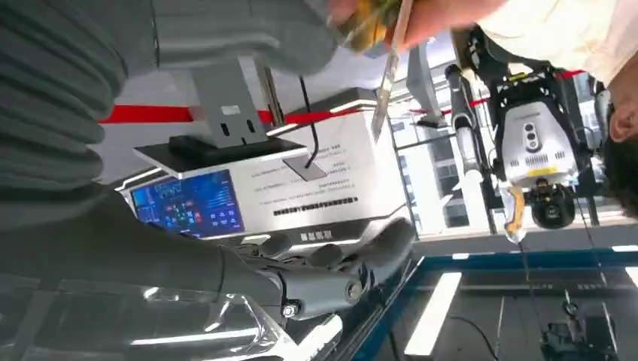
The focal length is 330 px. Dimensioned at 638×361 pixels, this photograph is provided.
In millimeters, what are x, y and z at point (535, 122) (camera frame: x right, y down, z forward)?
(968, -272, 1449)

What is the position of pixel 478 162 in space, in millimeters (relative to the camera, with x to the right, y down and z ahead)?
(806, -105, 1650)

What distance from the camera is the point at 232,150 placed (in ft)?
3.312

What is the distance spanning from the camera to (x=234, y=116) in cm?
106.0

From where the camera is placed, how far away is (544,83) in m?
1.517

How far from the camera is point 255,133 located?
1.095 m

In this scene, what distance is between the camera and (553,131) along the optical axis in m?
1.421

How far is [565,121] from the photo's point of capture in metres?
1.435

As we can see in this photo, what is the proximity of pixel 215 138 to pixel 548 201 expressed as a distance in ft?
5.345

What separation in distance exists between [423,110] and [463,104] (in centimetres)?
159.1

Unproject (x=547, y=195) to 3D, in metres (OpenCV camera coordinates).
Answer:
(1.158, 0.067, 1.641)

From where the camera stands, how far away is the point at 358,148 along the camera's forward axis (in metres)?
4.740

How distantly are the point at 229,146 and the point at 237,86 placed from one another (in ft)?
0.770

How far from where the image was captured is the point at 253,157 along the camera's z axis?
1.036 meters

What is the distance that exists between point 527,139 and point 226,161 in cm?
132.9

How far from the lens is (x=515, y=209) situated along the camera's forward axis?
1.594m

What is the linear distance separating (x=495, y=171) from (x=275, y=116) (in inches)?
43.74
